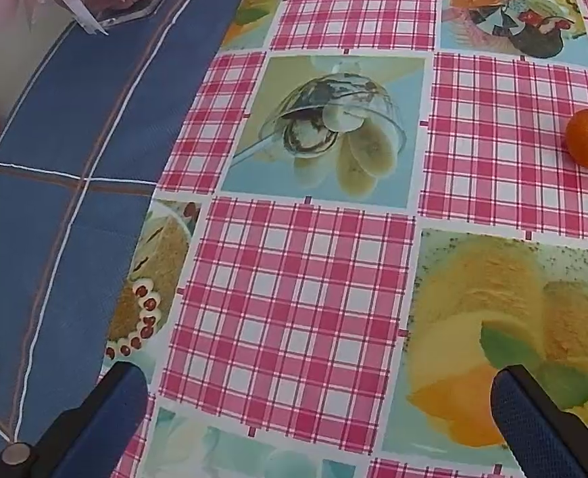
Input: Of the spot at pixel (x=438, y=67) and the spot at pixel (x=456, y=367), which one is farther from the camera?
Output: The spot at pixel (x=438, y=67).
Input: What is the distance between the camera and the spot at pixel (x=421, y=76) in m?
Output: 0.250 metres.
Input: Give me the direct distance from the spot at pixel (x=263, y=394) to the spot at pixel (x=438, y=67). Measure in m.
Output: 0.229 metres.
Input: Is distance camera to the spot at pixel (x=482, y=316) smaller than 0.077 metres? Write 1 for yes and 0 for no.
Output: 0
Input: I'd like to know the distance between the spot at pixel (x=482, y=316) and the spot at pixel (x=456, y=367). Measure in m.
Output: 0.029 metres.
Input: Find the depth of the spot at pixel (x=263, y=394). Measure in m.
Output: 0.204 metres.
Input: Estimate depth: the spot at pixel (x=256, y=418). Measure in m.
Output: 0.200 metres.
